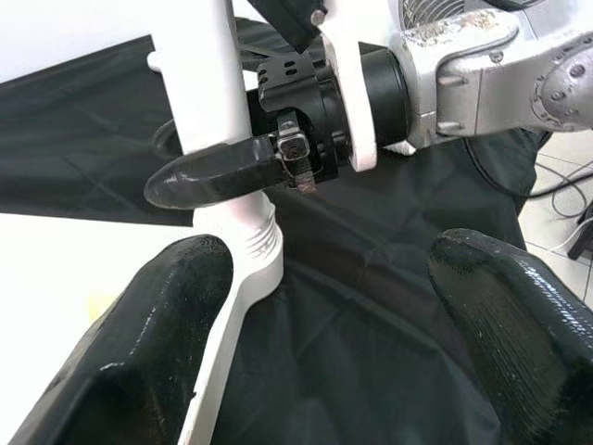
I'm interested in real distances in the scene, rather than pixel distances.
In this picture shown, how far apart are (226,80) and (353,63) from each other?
5.6 cm

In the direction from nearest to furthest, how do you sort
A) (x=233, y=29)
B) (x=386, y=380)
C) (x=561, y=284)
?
(x=561, y=284)
(x=233, y=29)
(x=386, y=380)

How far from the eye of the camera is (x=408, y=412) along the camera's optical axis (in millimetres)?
218

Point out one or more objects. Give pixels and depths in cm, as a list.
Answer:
- held leg [217,93]: 16.8 cm

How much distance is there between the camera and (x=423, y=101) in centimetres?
16.7

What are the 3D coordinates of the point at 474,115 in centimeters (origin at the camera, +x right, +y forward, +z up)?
(8.3, 17.4, 4.9)

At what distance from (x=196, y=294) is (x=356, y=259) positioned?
0.725 ft

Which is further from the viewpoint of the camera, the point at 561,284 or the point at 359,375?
the point at 359,375

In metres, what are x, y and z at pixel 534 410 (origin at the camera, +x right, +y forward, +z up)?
(0.040, 0.062, -0.032)

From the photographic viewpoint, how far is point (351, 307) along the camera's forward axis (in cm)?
26.1

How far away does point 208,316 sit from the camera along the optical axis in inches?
3.37

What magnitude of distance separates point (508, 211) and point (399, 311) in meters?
0.14

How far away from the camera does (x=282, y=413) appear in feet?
0.71

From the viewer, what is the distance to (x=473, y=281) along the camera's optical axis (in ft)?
0.26

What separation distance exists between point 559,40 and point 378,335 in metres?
0.18

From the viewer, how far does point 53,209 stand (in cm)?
30.9

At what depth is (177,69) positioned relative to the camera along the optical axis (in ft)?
0.55
